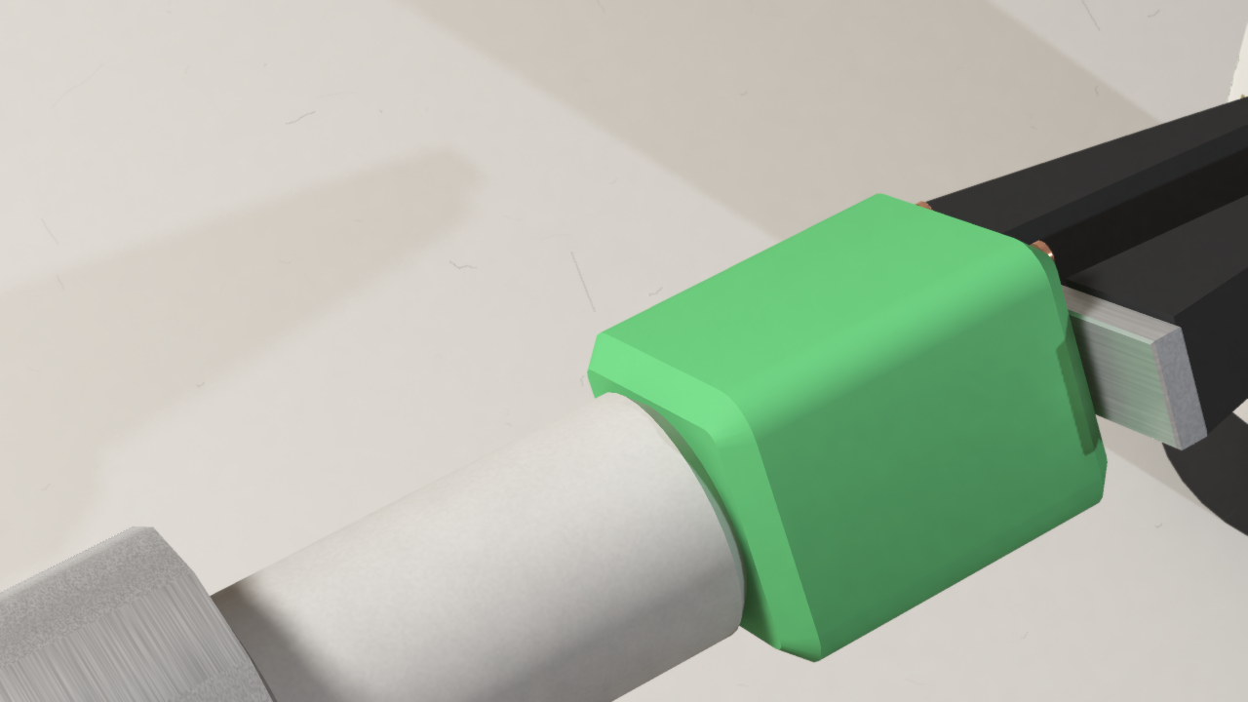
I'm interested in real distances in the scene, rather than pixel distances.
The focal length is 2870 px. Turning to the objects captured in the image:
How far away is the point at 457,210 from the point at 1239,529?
21.7cm

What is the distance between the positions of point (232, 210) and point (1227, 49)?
0.902 ft

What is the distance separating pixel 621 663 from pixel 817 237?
0.273 ft

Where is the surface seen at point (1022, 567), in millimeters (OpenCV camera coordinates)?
(96, 52, 691)

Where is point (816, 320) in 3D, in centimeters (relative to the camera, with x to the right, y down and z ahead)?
(3.0, -0.5, 44.0)

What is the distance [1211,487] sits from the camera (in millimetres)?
694

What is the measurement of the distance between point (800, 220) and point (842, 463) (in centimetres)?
32.6

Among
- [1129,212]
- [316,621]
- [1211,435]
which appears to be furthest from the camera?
[1211,435]

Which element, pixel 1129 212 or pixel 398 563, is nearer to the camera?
pixel 398 563

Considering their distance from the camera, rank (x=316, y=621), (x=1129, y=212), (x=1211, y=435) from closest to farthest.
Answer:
(x=316, y=621)
(x=1129, y=212)
(x=1211, y=435)

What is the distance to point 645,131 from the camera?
2.532ft

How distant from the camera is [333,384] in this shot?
722 millimetres

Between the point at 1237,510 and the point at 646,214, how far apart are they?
0.565 ft

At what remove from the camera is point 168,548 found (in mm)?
409

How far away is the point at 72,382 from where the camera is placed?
722mm

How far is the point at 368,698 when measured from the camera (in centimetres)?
41.1

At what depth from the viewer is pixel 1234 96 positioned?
624mm

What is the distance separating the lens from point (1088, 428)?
45.2cm

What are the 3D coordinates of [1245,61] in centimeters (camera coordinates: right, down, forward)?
(13.3, -6.2, 61.3)

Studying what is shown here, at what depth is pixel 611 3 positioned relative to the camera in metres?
0.799

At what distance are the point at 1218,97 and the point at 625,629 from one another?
0.403m

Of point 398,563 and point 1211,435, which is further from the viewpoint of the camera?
point 1211,435
